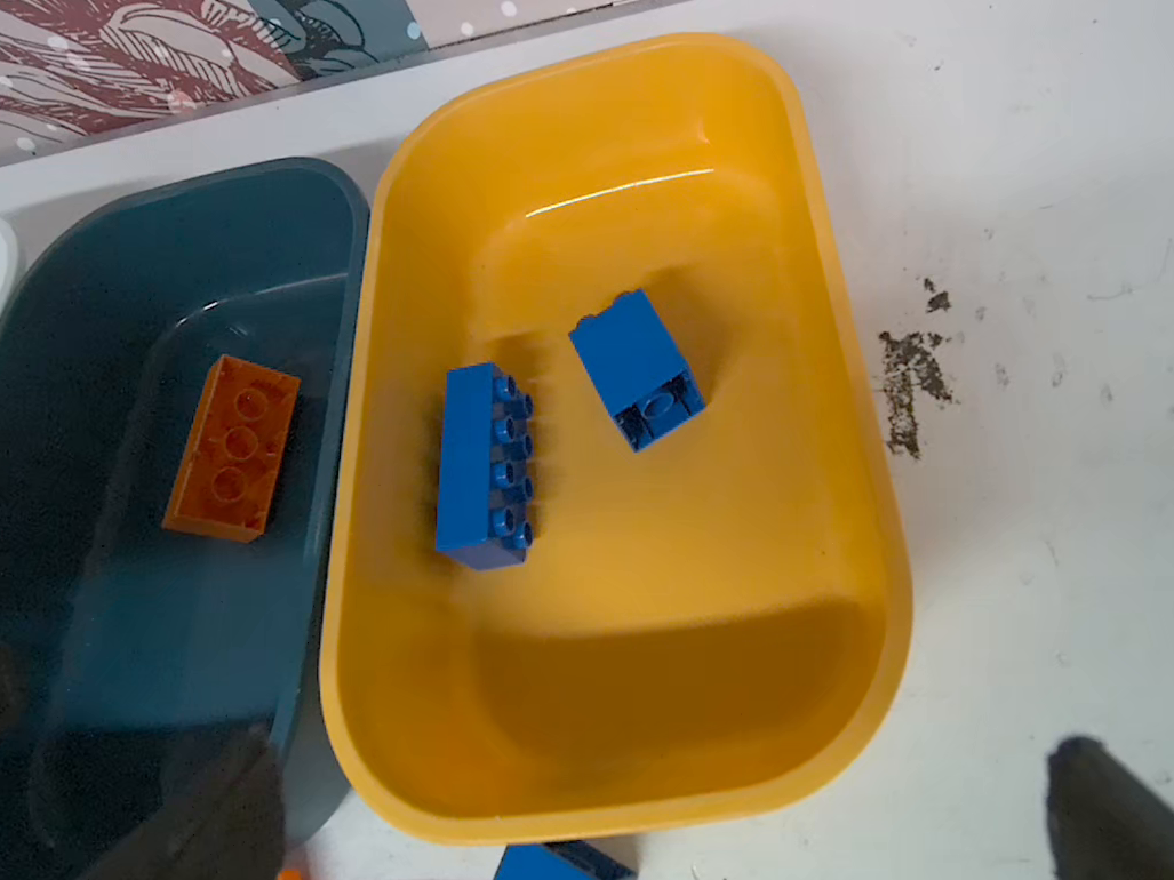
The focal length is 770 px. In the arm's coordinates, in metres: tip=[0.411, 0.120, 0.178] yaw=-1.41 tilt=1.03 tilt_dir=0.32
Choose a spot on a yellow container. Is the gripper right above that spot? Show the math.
Yellow container: pixel (657, 678)
Going straight down, the gripper lands at: (768, 796)
Gap right in the picture ≈ -0.042 m
Gap up in the picture ≈ 0.033 m
Picture right, in the arm's axes = (cos(yaw), sin(yaw)) = (cos(-1.41), sin(-1.41)) = (0.160, -0.987)
Picture up, in the arm's axes = (-sin(yaw), cos(yaw)) = (0.987, 0.160)
Move = gap right * picture right + gap up * picture up = -0.042 * (0.160, -0.987) + 0.033 * (0.987, 0.160) = (0.026, 0.047) m
New position = tip + move = (0.411, 0.120) + (0.026, 0.047) = (0.437, 0.167) m
Distance to move = sqrt(0.026^2 + 0.047^2) = 0.054 m
Lined up (within 0.02 m)? 0.054 >= 0.02, so no
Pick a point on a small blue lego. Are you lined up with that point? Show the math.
Small blue lego: pixel (627, 350)
Going straight down, the gripper lands at: (768, 796)
Gap right in the picture ≈ -0.044 m
Gap up in the picture ≈ 0.130 m
Picture right, in the arm's axes = (cos(yaw), sin(yaw)) = (cos(-1.41), sin(-1.41)) = (0.160, -0.987)
Picture up, in the arm's axes = (-sin(yaw), cos(yaw)) = (0.987, 0.160)
Move = gap right * picture right + gap up * picture up = -0.044 * (0.160, -0.987) + 0.130 * (0.987, 0.160) = (0.121, 0.064) m
New position = tip + move = (0.411, 0.120) + (0.121, 0.064) = (0.532, 0.184) m
Distance to move = sqrt(0.121^2 + 0.064^2) = 0.137 m
Lined up (within 0.02 m)? 0.137 >= 0.02, so no
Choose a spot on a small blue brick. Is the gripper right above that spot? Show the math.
Small blue brick: pixel (481, 535)
Going straight down, the gripper lands at: (768, 796)
Gap right in the picture ≈ -0.094 m
Gap up in the picture ≈ 0.073 m
Picture right, in the arm's axes = (cos(yaw), sin(yaw)) = (cos(-1.41), sin(-1.41)) = (0.160, -0.987)
Picture up, in the arm's axes = (-sin(yaw), cos(yaw)) = (0.987, 0.160)
Move = gap right * picture right + gap up * picture up = -0.094 * (0.160, -0.987) + 0.073 * (0.987, 0.160) = (0.057, 0.104) m
New position = tip + move = (0.411, 0.120) + (0.057, 0.104) = (0.468, 0.224) m
Distance to move = sqrt(0.057^2 + 0.104^2) = 0.119 m
Lined up (within 0.02 m)? 0.119 >= 0.02, so no
